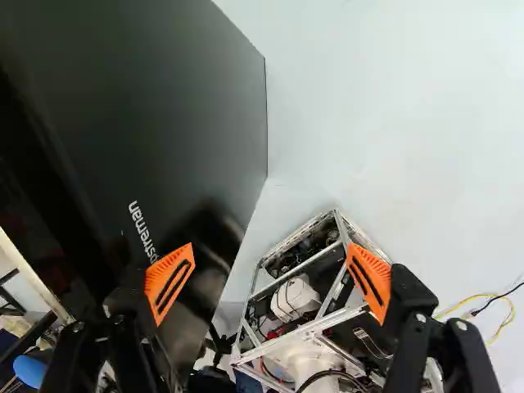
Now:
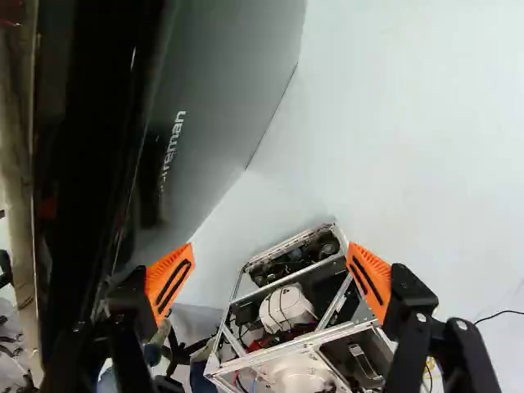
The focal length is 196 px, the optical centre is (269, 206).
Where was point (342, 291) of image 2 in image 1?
[339, 279]
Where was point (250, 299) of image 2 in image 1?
[265, 293]
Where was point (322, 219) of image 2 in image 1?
[327, 206]
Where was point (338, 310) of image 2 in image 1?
[336, 298]
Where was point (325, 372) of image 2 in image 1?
[331, 355]
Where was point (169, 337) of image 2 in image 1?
[210, 331]
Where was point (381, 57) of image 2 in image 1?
[350, 30]
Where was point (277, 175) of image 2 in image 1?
[271, 172]
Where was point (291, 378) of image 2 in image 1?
[301, 363]
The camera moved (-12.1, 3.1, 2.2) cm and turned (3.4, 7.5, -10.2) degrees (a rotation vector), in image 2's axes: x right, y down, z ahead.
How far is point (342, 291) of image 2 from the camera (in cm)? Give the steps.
In image 1: (339, 279)
Lens distortion: small
Corrected for the turn = (339, 279) rotated by (-3.4, -7.5, 10.2) degrees = (298, 299)
Disparity in x = 298 - 342 = -44 px
Pixels from centre = 298 - 269 = 29 px
Depth = (focal length · move right - pixels from centre · move ahead) / disparity = (196 · (-12.1) - 29 · 2.2) / (-44) = (-2371.6 - 63.8) / (-44) = -2435.4 / (-44) = 55.4 cm
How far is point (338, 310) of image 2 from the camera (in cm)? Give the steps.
In image 1: (336, 298)
Lens distortion: small
Corrected for the turn = (336, 298) rotated by (-3.4, -7.5, 10.2) degrees = (292, 318)
Disparity in x = 292 - 338 = -46 px
Pixels from centre = 292 - 269 = 23 px
Depth = (focal length · move right - pixels from centre · move ahead) / disparity = (196 · (-12.1) - 23 · 2.2) / (-46) = (-2371.6 - 50.6) / (-46) = -2422.2 / (-46) = 52.7 cm
